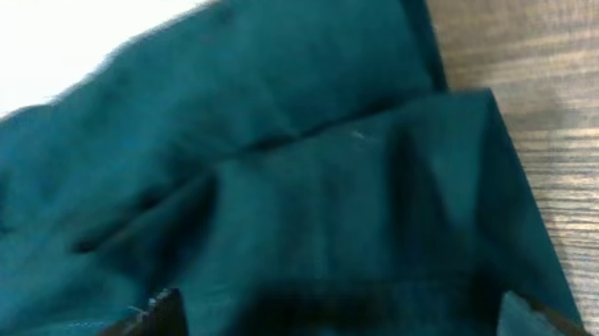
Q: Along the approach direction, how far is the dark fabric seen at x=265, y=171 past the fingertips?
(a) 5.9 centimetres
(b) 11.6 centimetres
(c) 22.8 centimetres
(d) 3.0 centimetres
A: a
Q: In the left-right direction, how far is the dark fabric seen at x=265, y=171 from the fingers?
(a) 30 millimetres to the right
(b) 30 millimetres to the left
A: b
